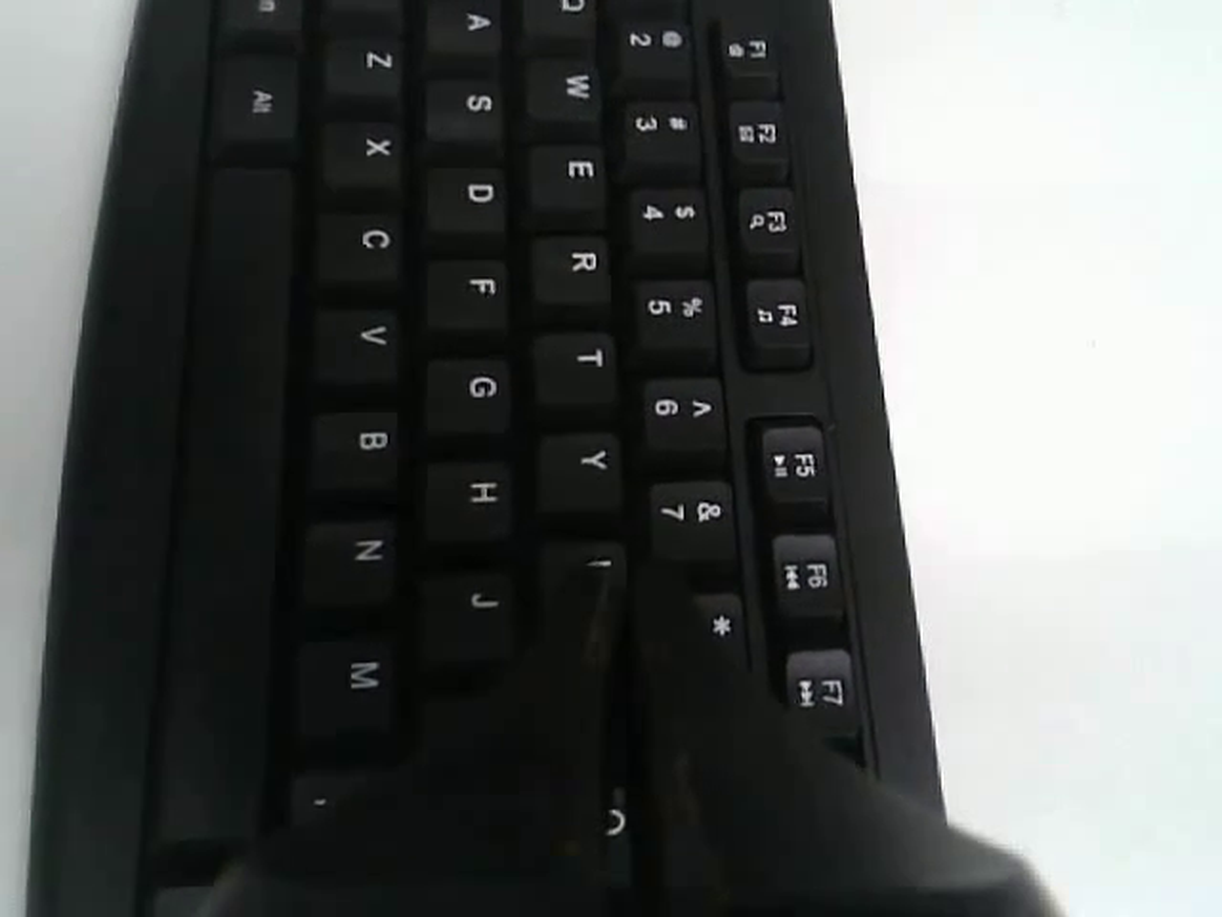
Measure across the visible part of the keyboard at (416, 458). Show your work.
Real size ~ 14.5 cm
Edge pixels: (67, 458), (890, 458)
Size in pixels = 890 - 67 = 823 px
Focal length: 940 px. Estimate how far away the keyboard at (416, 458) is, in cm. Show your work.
Depth = focal length * real size / size in pixels = 940 * 14.5 / 823 = 16.6 cm
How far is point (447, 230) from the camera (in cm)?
17.4
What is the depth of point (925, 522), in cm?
18.8
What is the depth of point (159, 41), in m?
0.187
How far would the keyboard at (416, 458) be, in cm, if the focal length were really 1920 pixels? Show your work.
Depth = focal length * real size / size in pixels = 1920 * 14.5 / 823 = 33.8 cm
